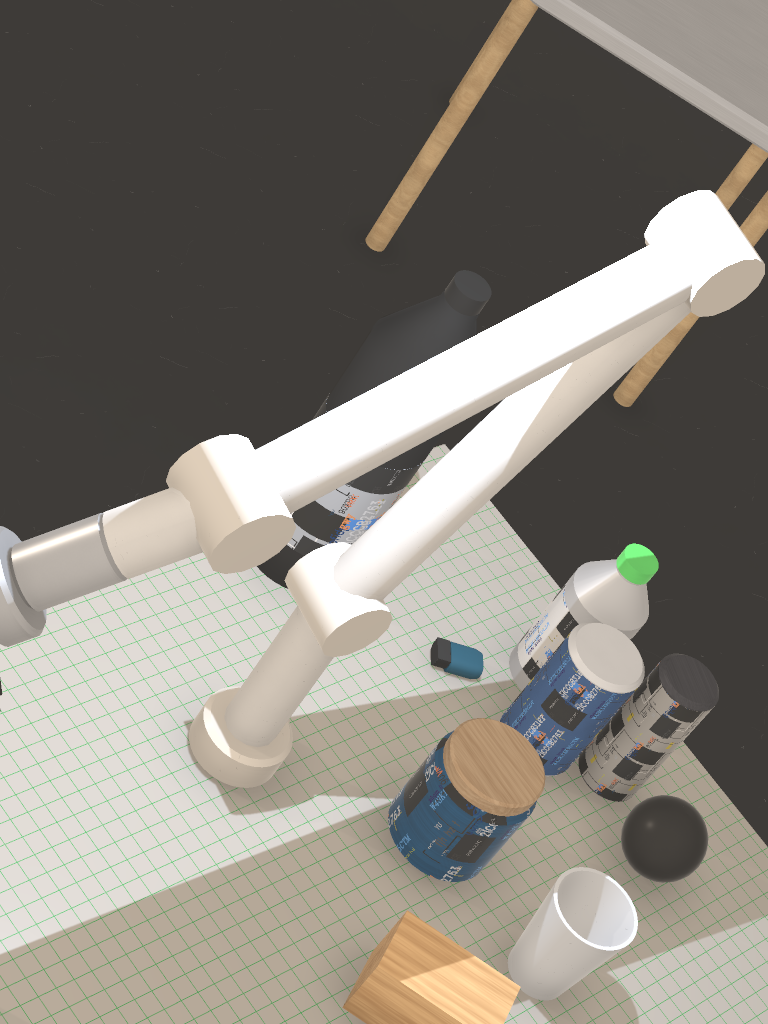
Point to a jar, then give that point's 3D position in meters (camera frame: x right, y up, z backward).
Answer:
[466, 799], at (0.059, -0.205, -1.878)

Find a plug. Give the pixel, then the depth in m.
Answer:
(457, 658), 2.074 m

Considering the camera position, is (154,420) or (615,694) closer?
(615,694)

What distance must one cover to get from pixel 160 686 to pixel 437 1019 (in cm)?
32.8

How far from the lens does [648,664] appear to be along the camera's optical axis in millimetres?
3129

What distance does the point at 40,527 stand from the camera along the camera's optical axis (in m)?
2.832

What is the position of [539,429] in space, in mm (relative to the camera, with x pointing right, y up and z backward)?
(100, 53, -1704)

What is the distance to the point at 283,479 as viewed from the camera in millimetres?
1484

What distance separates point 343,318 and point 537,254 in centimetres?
38.7

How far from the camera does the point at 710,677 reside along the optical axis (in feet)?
6.598

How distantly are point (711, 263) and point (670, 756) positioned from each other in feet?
2.054

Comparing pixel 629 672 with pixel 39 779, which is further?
pixel 629 672

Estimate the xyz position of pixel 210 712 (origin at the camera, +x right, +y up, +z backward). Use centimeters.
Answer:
(-12.5, -14.4, -189.8)

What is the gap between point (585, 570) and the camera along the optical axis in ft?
6.739

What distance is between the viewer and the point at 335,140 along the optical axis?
3.513 m

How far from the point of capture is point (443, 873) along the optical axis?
1.928m

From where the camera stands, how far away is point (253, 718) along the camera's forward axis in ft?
6.153

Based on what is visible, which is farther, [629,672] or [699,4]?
[699,4]

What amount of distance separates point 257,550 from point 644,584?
619 mm
